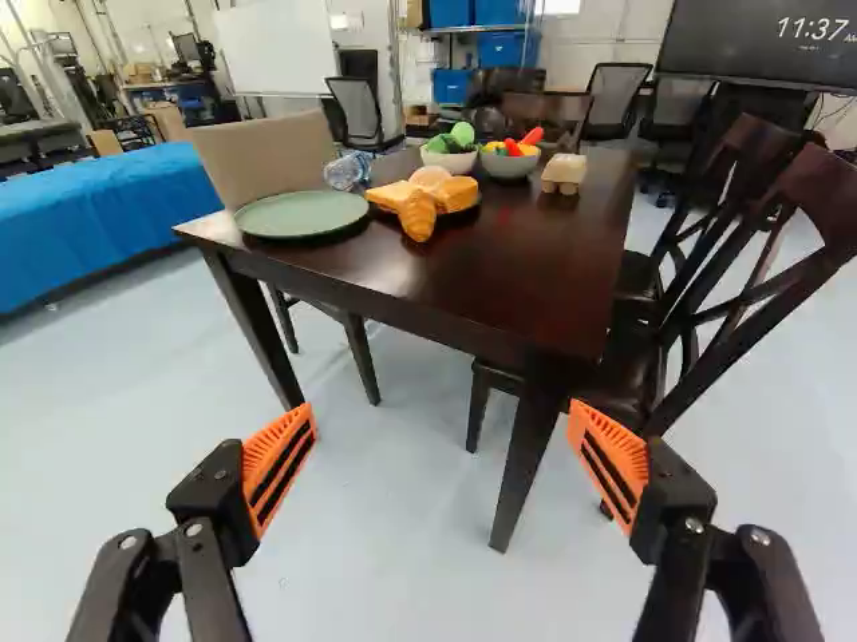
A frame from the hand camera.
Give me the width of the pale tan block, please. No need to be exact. 4 inches
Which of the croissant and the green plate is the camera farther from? the green plate
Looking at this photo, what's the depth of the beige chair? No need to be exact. 41 inches
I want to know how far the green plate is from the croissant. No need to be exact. 11 inches
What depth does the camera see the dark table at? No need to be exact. 18 inches
